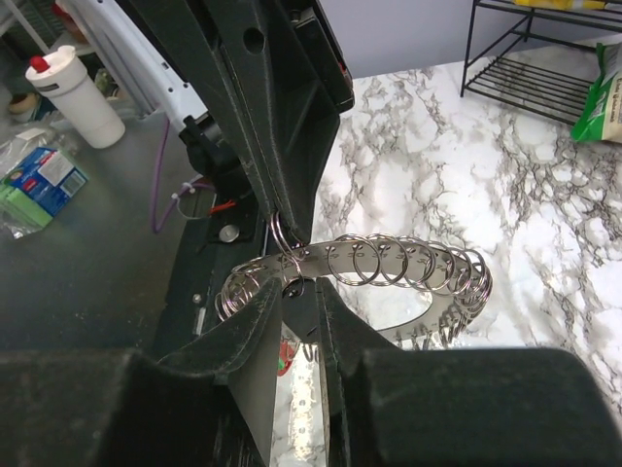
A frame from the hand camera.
**Need depth of the point at column 164, row 230 from the camera. Tell me briefly.**
Measured from the camera, the point at column 164, row 230 is 57.8 cm away.

**Need depth of the point at column 458, row 44 from the camera. Tell me briefly.**
Measured from the camera, the point at column 458, row 44 is 67.0 cm away.

**Need depth of the point at column 517, row 209 from the camera. Tell me briefly.**
Measured from the camera, the point at column 517, row 209 is 46.9 cm away.

**Need depth of the point at column 510, row 114 from the camera. Tell me briefly.**
Measured from the camera, the point at column 510, row 114 is 56.7 cm away.

**Need depth of the point at column 578, row 340 from the camera. Tell me briefly.**
Measured from the camera, the point at column 578, row 340 is 36.9 cm away.

**Need depth of the point at column 108, row 310 from the camera. Tell me briefly.**
Measured from the camera, the point at column 108, row 310 is 51.2 cm away.

**What's the depth to the point at column 38, row 323? Tell me briefly.**
From the lens, the point at column 38, row 323 is about 52.3 cm away.

